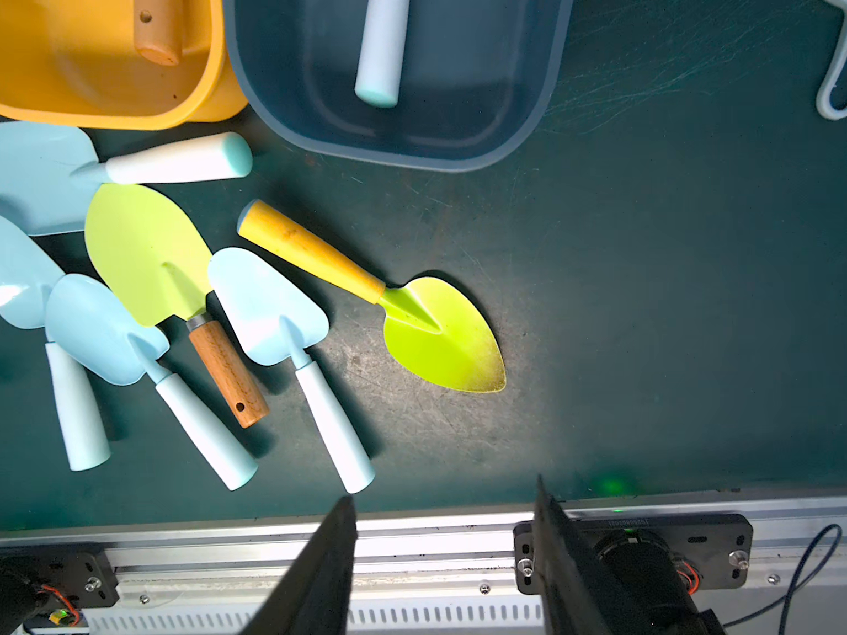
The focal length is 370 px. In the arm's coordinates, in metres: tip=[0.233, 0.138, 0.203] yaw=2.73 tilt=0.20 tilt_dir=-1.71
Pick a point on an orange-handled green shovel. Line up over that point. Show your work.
Orange-handled green shovel: pixel (435, 329)
Spot straight below the gripper: (460, 313)
Offset right in the image ≈ -0.019 m
Offset up in the image ≈ -0.012 m
Image right, in the arm's axes = (cos(yaw), sin(yaw)) = (cos(2.73), sin(2.73)) = (-0.916, 0.400)
Image up, in the arm's axes = (-sin(yaw), cos(yaw)) = (-0.400, -0.916)
Move = offset right · image right + offset up · image up = -0.019 · (-0.916, 0.400) + (-0.012) · (-0.400, -0.916) = (0.022, 0.003) m
New position = tip + move = (0.233, 0.138) + (0.022, 0.003) = (0.255, 0.141) m
Length of the move = √(0.022² + 0.003²) = 0.022 m
Lined up to begin with (within 0.02 m)? 0.022 ≥ 0.02, so no
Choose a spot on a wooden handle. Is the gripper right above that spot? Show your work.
Wooden handle: pixel (266, 226)
Spot straight below the gripper: (460, 313)
Offset right in the image ≈ -0.125 m
Offset up in the image ≈ 0.061 m
Image right, in the arm's axes = (cos(yaw), sin(yaw)) = (cos(2.73), sin(2.73)) = (-0.916, 0.400)
Image up, in the arm's axes = (-sin(yaw), cos(yaw)) = (-0.400, -0.916)
Move = offset right · image right + offset up · image up = -0.125 · (-0.916, 0.400) + 0.061 · (-0.400, -0.916) = (0.090, -0.106) m
New position = tip + move = (0.233, 0.138) + (0.090, -0.106) = (0.323, 0.032) m
Length of the move = √(0.090² + (-0.106)²) = 0.139 m
Lined up (within 0.02 m)? 0.139 ≥ 0.02, so no
